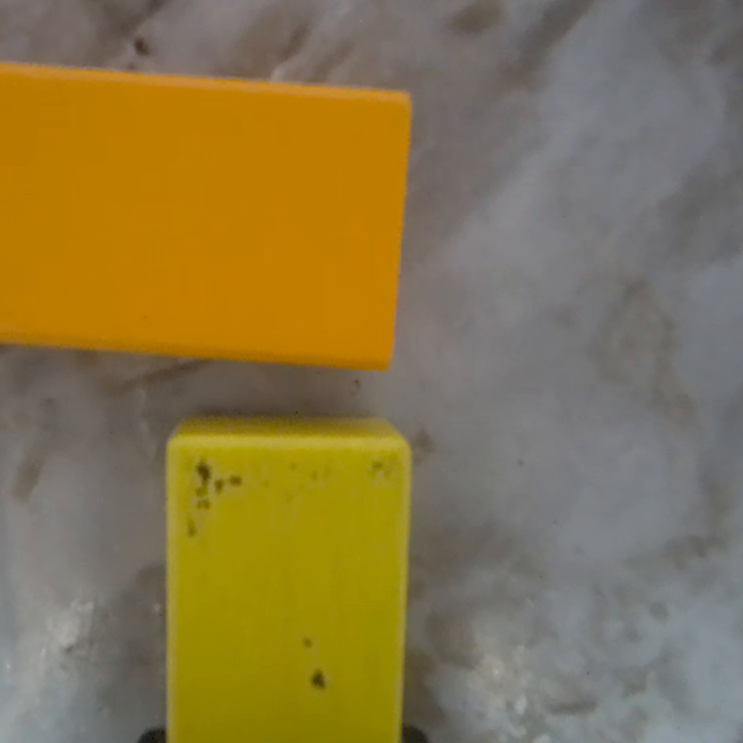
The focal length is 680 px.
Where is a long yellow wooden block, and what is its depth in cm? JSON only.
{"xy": [287, 494], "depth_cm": 7.8}
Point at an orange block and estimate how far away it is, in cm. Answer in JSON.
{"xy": [92, 209], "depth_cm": 7.6}
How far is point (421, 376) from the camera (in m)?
0.09
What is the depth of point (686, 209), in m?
0.09
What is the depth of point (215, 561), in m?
0.08
